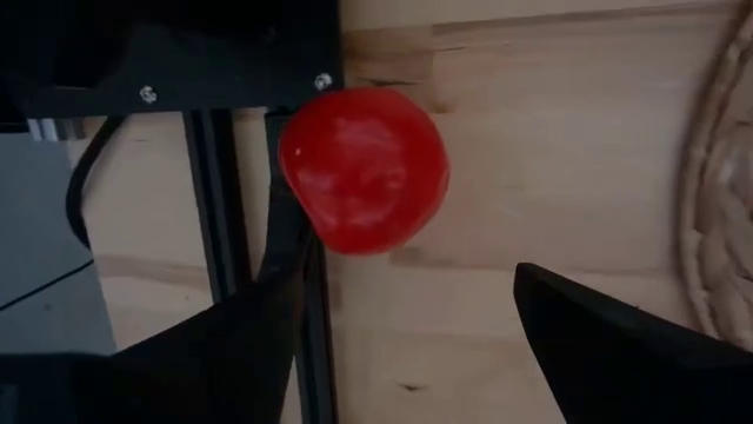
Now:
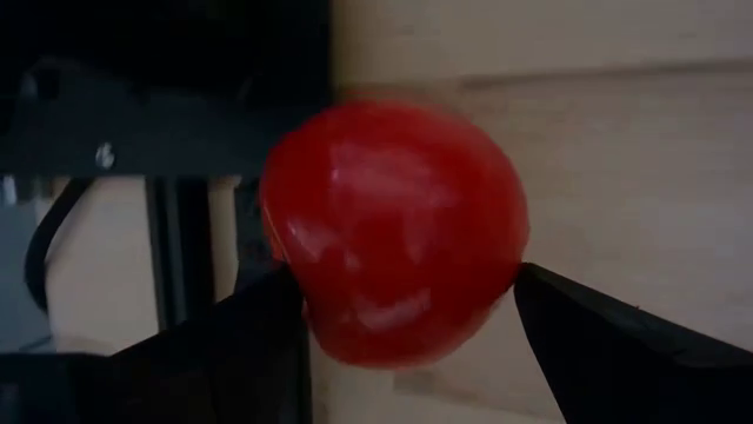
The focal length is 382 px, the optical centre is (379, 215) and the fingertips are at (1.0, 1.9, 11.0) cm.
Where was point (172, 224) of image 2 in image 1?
[209, 149]
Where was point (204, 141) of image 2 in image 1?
[238, 78]
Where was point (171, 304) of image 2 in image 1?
[213, 218]
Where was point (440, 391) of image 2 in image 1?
[425, 262]
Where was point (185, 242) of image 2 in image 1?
[221, 163]
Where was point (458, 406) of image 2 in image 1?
[438, 271]
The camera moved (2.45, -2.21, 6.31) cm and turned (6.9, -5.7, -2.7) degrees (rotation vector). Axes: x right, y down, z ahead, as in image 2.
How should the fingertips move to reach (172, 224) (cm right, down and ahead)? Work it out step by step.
In image 1: (209, 149)
Lens distortion: small
Without the rotation = (209, 149) rotated by (-6.9, 5.7, 2.7) degrees = (257, 191)
Shift in x = 257 - 172 = 85 px
Pixels from centre = 257 - 379 = -122 px
Depth = (focal length * move right - pixels from centre * move ahead) / shift = (382 * 2.45 - (-122) * 6.31) / 85 = (935.9 - (-769.82)) / 85 = 1705.72 / 85 = 20.1 cm
Right of the camera = (x - centre x) * depth / focal length = (172 - 379) * 20.1 / 382 = -10.9 cm
Down from the camera = (y - centre y) * depth / focal length = (224 - 215) * 20.1 / 382 = 0.5 cm
From the fingertips = (right, down, depth) - fingertips = (-10.9, 0.5, 20.1) - (1.0, 1.9, 11.0) = (-11.9, -1.4, 9.1) cm
Would the fingertips close on that exact spot? no
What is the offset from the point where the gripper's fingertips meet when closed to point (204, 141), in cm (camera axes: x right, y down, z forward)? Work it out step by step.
In image 1: (238, 78)
Lens distortion: small
Without the rotation = (238, 78) rotated by (-6.9, 5.7, 2.7) degrees = (289, 126)
Shift in x = 289 - 204 = 85 px
Pixels from centre = 289 - 379 = -90 px
Depth = (focal length * move right - pixels from centre * move ahead) / shift = (382 * 2.45 - (-90) * 6.31) / 85 = (935.9 - (-567.9)) / 85 = 1503.8 / 85 = 17.7 cm
Right of the camera = (x - centre x) * depth / focal length = (204 - 379) * 17.7 / 382 = -8.1 cm
Down from the camera = (y - centre y) * depth / focal length = (141 - 215) * 17.7 / 382 = -3.4 cm
From the fingertips = (right, down, depth) - fingertips = (-8.1, -3.4, 17.7) - (1.0, 1.9, 11.0) = (-9.1, -5.3, 6.7) cm
Would the fingertips close on that exact spot? no
